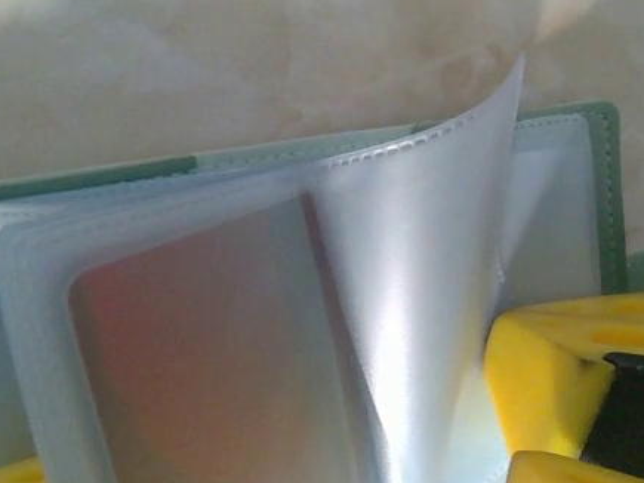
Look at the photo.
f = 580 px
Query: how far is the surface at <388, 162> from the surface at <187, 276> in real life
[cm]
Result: Straight line: 4.1 centimeters.
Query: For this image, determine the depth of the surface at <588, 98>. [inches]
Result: That's 5.7 inches.
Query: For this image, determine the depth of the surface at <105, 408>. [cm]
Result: Roughly 8.2 centimeters from the viewpoint.
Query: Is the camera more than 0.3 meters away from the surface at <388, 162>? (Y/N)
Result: N
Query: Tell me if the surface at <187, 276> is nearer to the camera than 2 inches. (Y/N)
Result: N
